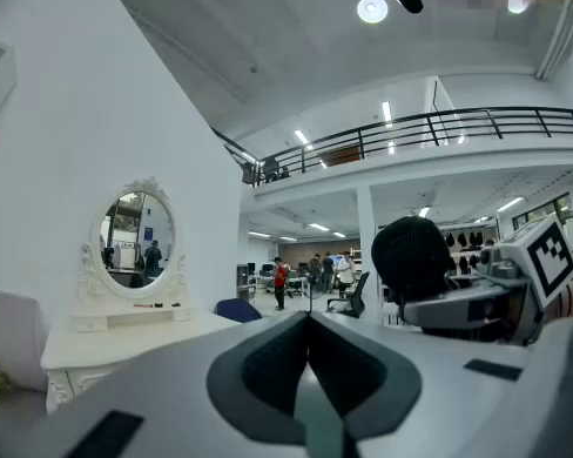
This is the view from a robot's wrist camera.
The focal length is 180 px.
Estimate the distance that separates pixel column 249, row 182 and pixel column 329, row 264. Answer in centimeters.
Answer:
351
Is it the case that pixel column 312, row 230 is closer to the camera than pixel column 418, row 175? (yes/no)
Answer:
No
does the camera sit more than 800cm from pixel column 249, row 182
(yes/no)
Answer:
No
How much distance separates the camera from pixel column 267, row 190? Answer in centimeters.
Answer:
381
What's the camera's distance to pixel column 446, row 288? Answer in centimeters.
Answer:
15
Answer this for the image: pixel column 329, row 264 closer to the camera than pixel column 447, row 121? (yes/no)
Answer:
No
